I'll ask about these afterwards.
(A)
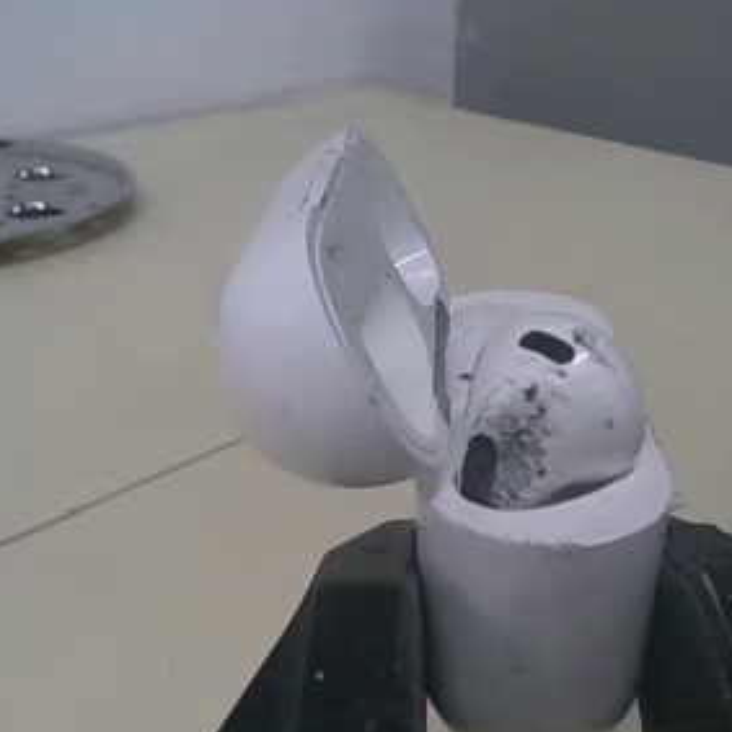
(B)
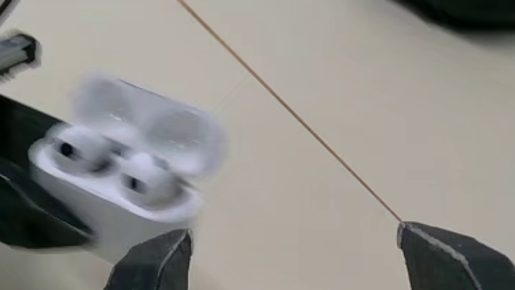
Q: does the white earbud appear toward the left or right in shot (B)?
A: left
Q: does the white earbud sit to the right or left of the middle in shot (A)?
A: right
